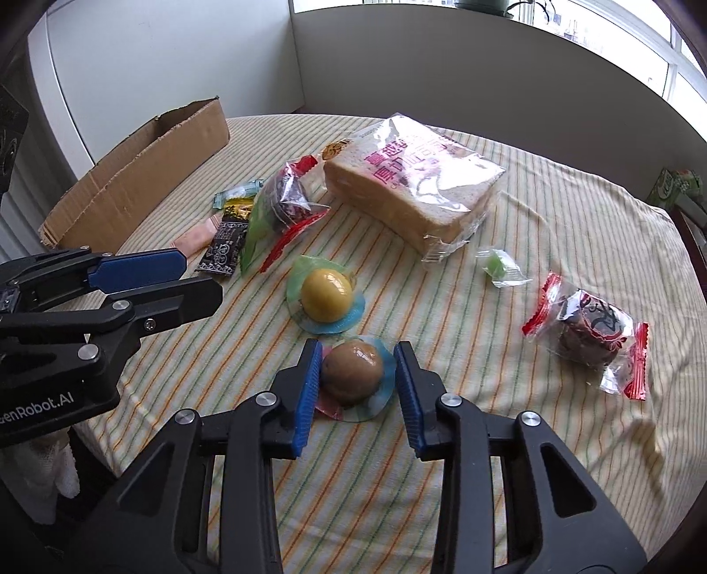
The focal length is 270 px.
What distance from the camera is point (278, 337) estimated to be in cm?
13.2

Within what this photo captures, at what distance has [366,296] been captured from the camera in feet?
0.469

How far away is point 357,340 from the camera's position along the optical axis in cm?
11.7

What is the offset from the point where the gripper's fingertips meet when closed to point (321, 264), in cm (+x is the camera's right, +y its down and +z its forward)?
(-2.0, -4.5, 2.7)

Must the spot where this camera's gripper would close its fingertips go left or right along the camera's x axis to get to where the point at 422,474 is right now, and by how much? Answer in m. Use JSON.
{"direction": "right", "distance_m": 0.027}

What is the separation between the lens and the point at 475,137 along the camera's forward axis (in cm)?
25.1

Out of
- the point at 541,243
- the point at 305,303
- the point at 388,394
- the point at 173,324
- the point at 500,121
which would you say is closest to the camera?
the point at 173,324

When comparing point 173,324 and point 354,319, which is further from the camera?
point 354,319

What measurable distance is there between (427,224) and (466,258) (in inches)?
1.49

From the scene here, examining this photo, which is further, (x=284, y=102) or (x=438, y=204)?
(x=284, y=102)

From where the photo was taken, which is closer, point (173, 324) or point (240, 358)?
point (173, 324)

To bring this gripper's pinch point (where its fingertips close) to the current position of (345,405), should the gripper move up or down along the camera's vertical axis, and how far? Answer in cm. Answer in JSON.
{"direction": "down", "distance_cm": 1.9}

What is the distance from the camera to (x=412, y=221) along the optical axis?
0.145 meters

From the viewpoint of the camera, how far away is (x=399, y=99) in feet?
1.934

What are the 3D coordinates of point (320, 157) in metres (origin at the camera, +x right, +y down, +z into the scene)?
(-0.031, -0.109, 0.227)

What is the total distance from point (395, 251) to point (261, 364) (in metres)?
0.099

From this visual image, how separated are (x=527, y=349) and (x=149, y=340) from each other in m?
0.218

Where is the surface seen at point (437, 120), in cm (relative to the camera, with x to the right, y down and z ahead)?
(21.5, -41.2, 59.6)

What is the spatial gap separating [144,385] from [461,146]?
0.842 feet

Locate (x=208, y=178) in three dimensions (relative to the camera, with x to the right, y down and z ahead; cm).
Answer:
(-15.1, -10.4, 23.7)

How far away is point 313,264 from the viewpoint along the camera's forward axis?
0.513 feet

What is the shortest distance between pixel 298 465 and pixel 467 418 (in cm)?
7.5

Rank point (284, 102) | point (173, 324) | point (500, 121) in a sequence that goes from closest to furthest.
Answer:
point (173, 324)
point (500, 121)
point (284, 102)

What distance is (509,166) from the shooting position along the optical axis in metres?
0.215

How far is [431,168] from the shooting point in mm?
153

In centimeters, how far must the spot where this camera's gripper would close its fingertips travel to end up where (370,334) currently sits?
1.1

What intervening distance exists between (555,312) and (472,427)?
0.311ft
